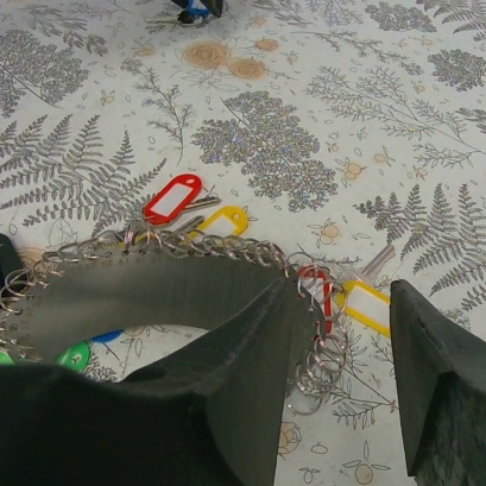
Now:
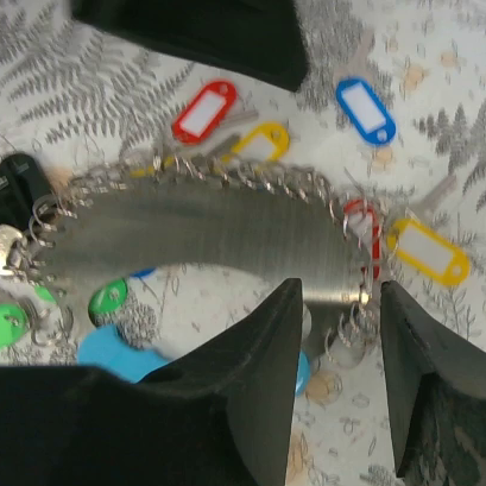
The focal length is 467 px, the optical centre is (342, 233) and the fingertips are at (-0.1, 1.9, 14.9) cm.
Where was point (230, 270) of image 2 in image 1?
[193, 330]
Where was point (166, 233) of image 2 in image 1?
[133, 297]
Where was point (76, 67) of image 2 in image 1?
[58, 165]
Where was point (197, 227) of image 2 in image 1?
[163, 291]
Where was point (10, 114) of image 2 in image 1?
out of view
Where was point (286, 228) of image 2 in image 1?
[246, 289]
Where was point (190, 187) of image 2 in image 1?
[158, 256]
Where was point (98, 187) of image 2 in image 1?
[70, 258]
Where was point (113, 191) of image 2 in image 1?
[85, 261]
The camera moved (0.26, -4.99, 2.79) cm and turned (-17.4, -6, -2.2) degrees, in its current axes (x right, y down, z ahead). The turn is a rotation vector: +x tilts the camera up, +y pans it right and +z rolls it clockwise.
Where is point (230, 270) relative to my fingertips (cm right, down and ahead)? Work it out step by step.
Match in image 1: (193, 330)
Lens distortion: small
With the camera's turn undone = (193, 330) rotated by (17.4, 6, 2.2) degrees = (247, 181)
Parallax in y = 181 - 270 = -89 px
Pixels from centre = 181 - 233 = -52 px
Depth = (focal length · move down - pixels from centre · move ahead) / parallax = (467 · (-4.99) - (-52) · 2.79) / (-89) = (-2330.33 - (-145.08)) / (-89) = -2185.25 / (-89) = 24.6 cm
Right of the camera = (x - centre x) · depth / focal length = (230 - 342) · 24.6 / 467 = -5.9 cm
Down from the camera = (y - centre y) · depth / focal length = (270 - 233) · 24.6 / 467 = 1.9 cm
Offset = (right, down, depth) - fingertips = (-5.9, 1.9, 24.6) - (-0.1, 1.9, 14.9) = (-5.8, 0.0, 9.7) cm
Is that point where the fingertips would close? no
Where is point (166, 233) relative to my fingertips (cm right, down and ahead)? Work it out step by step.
Match in image 1: (133, 297)
Lens distortion: small
With the camera's turn undone = (133, 297) rotated by (17.4, 6, 2.2) degrees = (189, 147)
Parallax in y = 147 - 233 = -86 px
Pixels from centre = 147 - 233 = -86 px
Depth = (focal length · move down - pixels from centre · move ahead) / parallax = (467 · (-4.99) - (-86) · 2.79) / (-86) = (-2330.33 - (-239.94)) / (-86) = -2090.39 / (-86) = 24.3 cm
Right of the camera = (x - centre x) · depth / focal length = (166 - 342) · 24.3 / 467 = -9.2 cm
Down from the camera = (y - centre y) · depth / focal length = (233 - 233) · 24.3 / 467 = 0.0 cm
Offset = (right, down, depth) - fingertips = (-9.2, 0.0, 24.3) - (-0.1, 1.9, 14.9) = (-9.1, -1.9, 9.4) cm
Is that point where the fingertips would close? no
